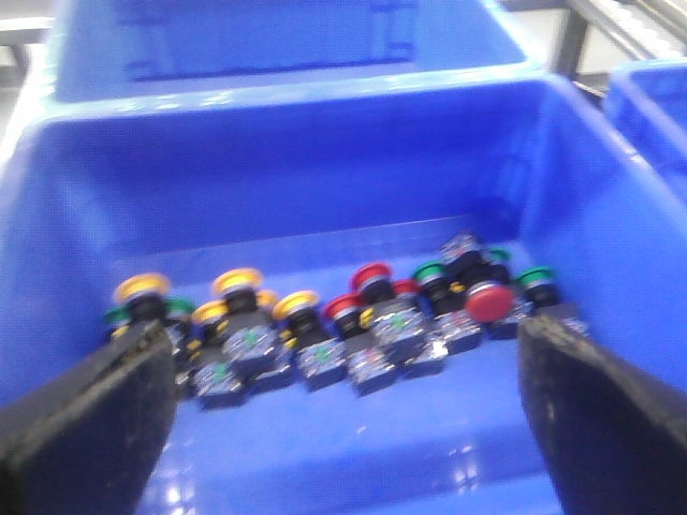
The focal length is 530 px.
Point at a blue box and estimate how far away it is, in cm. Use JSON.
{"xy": [115, 48], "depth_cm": 63.1}
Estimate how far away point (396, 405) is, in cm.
41.3
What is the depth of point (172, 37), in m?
0.677
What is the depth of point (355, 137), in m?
0.447
